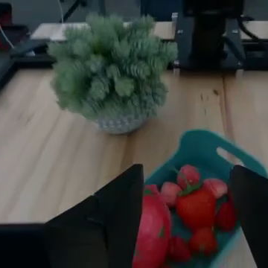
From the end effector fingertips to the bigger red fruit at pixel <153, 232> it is 4.7 inches.
